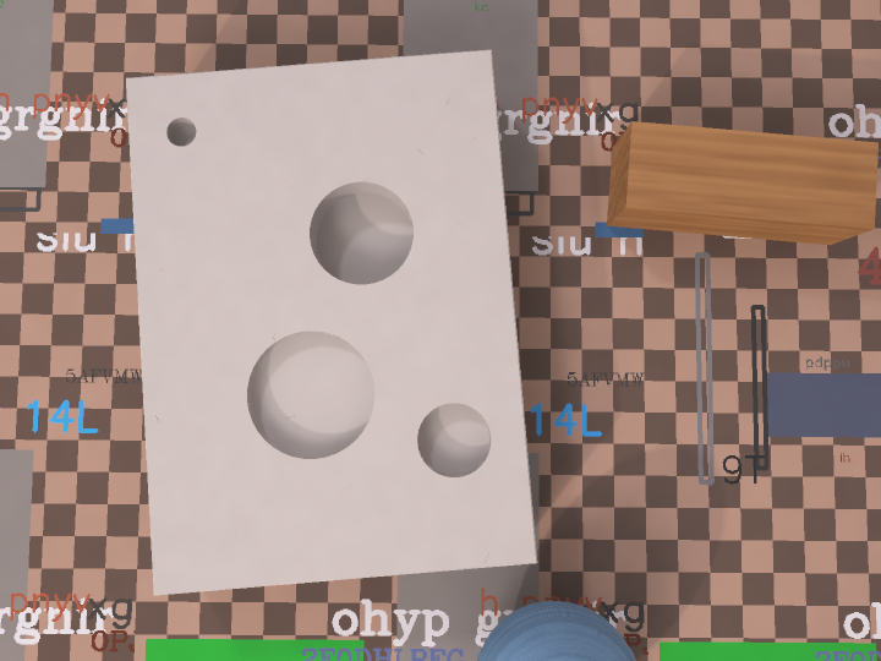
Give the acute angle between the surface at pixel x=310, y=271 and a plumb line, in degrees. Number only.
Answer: 90
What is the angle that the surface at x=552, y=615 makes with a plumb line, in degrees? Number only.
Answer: 16
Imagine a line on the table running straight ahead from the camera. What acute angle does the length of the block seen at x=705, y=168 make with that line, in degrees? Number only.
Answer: 88
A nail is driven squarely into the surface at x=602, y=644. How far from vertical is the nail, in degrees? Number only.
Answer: 57
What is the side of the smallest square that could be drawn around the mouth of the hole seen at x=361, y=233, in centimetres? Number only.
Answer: 3.5
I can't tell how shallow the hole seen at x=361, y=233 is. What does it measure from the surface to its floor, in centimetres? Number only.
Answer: 1.5
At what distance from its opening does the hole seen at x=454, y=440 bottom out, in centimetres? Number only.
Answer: 0.8
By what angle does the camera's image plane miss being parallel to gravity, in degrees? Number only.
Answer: 86
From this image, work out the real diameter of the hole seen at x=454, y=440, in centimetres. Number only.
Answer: 2.5
